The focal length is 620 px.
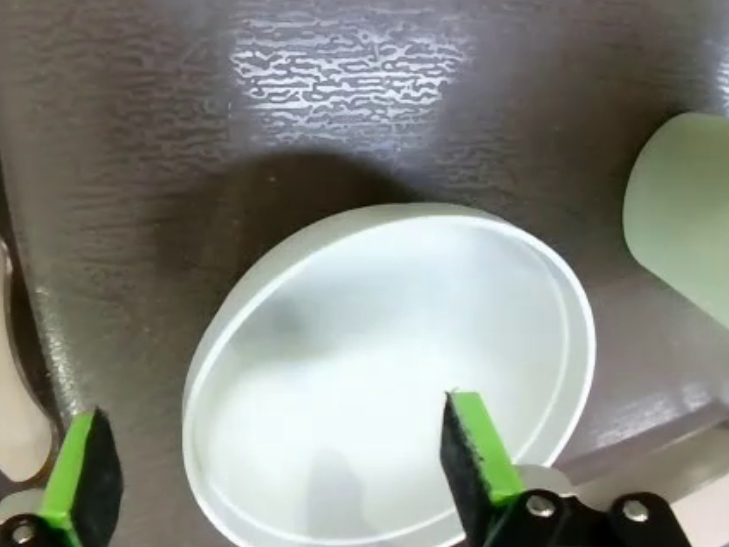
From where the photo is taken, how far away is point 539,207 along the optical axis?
8.40 inches

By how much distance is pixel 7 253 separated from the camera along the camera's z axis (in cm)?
15.9

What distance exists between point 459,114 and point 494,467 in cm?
11.3

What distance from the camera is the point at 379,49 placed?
172mm

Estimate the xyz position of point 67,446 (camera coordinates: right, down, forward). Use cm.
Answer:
(-6.1, 3.7, 11.8)

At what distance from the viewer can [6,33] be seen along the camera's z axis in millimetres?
138

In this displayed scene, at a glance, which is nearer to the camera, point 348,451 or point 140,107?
point 140,107

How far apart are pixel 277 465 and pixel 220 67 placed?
0.383 feet

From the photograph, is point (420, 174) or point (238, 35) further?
point (420, 174)

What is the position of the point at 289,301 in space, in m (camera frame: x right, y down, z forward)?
(-0.022, 0.008, 0.183)

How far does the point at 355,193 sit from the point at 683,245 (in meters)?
0.113

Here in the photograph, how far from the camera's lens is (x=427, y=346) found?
0.657ft

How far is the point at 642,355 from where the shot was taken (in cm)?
26.9

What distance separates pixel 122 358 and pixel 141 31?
3.95 inches

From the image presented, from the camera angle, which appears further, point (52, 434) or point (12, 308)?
point (52, 434)

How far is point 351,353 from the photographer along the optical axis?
0.197 m

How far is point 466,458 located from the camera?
0.123 metres

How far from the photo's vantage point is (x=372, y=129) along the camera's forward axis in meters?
0.182

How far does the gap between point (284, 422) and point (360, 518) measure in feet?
0.129

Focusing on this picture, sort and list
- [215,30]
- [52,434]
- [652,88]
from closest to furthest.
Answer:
[215,30], [52,434], [652,88]

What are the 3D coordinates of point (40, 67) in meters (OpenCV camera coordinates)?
(-0.086, -0.054, 0.145)

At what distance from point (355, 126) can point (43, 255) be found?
9.9cm

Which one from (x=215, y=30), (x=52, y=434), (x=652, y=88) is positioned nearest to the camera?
(x=215, y=30)
